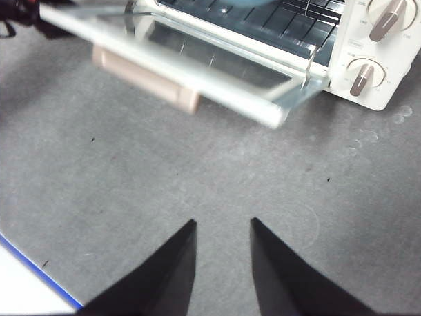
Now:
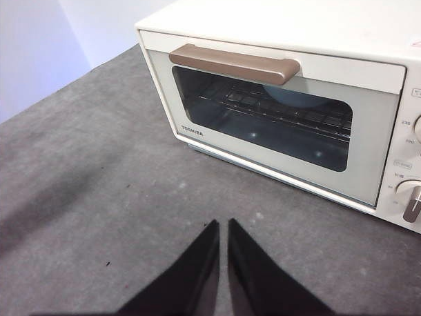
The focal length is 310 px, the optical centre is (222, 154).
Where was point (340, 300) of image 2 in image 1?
[291, 160]
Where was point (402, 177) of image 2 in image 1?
[353, 56]
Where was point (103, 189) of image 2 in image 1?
[74, 71]
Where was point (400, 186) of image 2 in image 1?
[351, 64]
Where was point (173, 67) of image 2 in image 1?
out of view
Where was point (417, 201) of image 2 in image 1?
[362, 78]
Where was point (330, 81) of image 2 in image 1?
out of view
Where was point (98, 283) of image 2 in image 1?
[87, 156]
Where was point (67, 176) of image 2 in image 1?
[33, 58]
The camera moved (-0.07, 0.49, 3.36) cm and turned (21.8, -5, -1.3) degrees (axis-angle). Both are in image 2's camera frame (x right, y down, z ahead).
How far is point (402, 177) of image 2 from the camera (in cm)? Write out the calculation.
Match in image 1: (353, 56)
Lens distortion: small
Without the rotation = (353, 56) rotated by (-21.8, 5, 1.3) degrees = (381, 179)
Shift in x = 381 - 402 = -21 px
Pixels from centre = 381 - 222 = 159 px
Depth = (focal length * move right - pixels from centre * move ahead) / shift = (310 * (-0.07) - 159 * 3.36) / (-21) = (-21.7 - 534.24) / (-21) = -555.94 / (-21) = 26.5 cm
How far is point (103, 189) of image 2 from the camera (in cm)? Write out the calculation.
Match in image 1: (74, 71)
Lens distortion: small
Without the rotation = (74, 71) rotated by (-21.8, 5, 1.3) degrees = (110, 189)
Shift in x = 110 - 103 = 7 px, too small to triangulate
Depth ~ 47.1 cm
